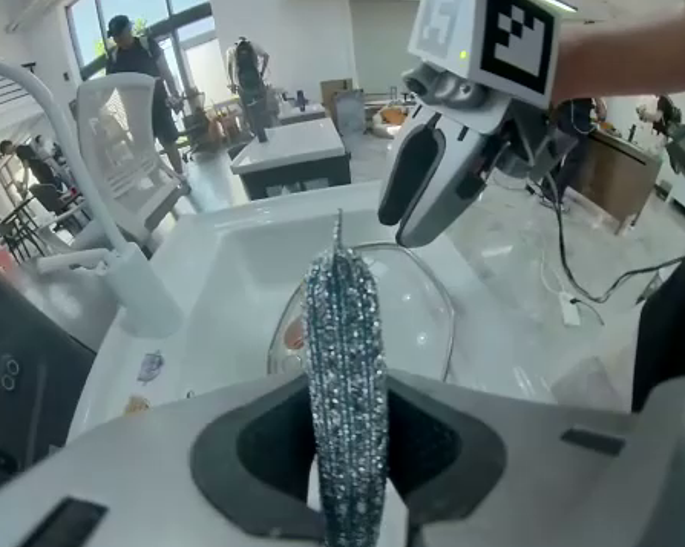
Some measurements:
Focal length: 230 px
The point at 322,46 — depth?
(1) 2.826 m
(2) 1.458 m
1
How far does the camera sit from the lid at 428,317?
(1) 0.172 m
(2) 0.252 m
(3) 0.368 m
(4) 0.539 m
2
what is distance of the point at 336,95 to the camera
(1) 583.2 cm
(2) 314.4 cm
2
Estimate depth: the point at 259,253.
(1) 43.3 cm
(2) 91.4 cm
1
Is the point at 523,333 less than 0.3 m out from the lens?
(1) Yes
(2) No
1
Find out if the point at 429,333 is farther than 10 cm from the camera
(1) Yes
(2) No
1
